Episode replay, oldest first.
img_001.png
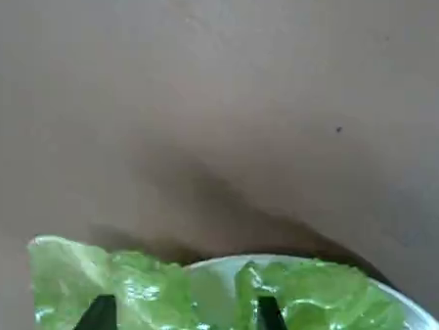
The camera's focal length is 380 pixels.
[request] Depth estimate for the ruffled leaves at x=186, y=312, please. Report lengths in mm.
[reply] 146mm.
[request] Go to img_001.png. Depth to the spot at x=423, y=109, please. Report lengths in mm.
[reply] 147mm.
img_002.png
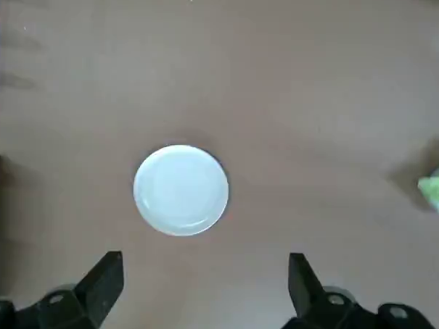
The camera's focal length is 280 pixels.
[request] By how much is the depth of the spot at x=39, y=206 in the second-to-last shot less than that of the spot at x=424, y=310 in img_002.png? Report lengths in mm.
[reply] 449mm.
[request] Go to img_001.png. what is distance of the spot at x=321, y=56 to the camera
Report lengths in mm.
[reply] 148mm.
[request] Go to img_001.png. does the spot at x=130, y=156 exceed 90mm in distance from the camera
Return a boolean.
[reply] True
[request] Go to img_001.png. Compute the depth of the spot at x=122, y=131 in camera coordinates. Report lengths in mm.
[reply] 165mm.
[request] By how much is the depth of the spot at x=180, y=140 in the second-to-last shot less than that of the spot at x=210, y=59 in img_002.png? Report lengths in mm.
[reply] 363mm.
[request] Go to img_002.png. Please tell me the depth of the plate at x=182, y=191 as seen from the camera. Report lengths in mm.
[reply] 565mm.
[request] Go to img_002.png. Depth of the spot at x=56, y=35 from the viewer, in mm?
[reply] 518mm.
